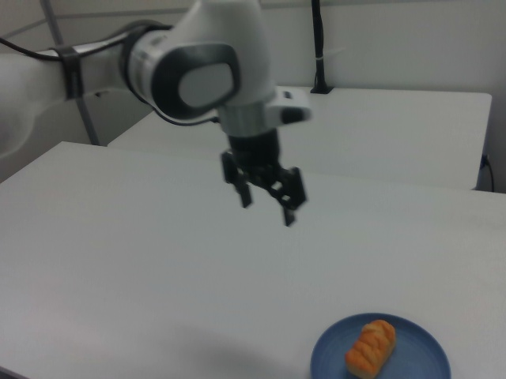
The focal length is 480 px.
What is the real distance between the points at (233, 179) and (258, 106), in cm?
18.6
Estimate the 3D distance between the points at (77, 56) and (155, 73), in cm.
12.0
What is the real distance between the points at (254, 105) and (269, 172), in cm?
11.6
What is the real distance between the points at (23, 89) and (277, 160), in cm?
34.3
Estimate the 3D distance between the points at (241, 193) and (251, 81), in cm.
22.8
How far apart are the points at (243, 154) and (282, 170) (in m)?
0.064
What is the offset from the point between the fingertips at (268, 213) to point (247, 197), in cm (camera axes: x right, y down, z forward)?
-3.4, -2.7, 1.8
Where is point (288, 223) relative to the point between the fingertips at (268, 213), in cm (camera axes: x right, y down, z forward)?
2.9, 1.3, -4.0
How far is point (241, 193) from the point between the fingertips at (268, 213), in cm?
5.4
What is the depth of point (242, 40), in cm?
57.4
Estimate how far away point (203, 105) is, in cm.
56.7
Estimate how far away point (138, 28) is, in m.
0.626
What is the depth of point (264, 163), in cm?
68.2
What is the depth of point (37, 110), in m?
0.536
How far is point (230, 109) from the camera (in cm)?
62.8
